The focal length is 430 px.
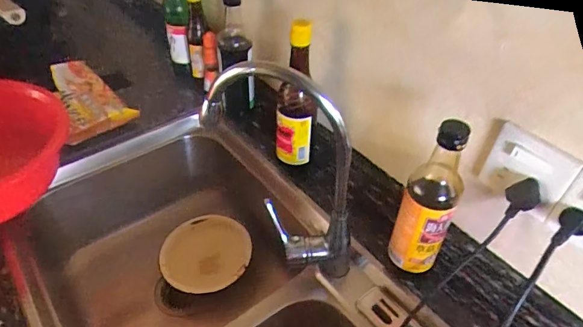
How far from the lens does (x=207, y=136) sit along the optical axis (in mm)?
844

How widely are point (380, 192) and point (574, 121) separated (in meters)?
0.297

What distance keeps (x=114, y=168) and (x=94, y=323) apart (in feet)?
0.886

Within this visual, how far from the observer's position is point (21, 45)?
2.665 ft

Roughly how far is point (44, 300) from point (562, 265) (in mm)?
651

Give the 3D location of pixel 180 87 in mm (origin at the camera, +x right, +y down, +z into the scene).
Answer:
(-286, -197, 1103)

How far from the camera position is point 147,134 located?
832mm

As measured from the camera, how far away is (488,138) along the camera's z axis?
1.611ft

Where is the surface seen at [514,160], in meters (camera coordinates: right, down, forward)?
(0.243, -0.004, 0.464)

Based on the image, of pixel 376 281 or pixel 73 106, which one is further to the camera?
pixel 73 106

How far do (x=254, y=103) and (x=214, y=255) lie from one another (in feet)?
1.001

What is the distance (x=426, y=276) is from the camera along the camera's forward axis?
1.958 feet

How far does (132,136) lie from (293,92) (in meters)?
0.341

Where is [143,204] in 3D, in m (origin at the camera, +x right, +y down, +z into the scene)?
(-0.301, 0.084, 0.870)

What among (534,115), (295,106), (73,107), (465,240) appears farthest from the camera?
(73,107)

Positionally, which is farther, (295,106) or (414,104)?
(295,106)

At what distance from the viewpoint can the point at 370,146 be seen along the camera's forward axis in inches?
26.29

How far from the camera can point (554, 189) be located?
44.6 cm

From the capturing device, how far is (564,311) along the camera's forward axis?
0.484 m

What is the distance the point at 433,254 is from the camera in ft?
1.825

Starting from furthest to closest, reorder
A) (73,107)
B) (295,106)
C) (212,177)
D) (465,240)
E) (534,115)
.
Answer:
(212,177) > (73,107) > (295,106) > (465,240) > (534,115)

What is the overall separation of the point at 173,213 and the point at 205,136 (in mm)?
179

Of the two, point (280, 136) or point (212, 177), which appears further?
point (212, 177)
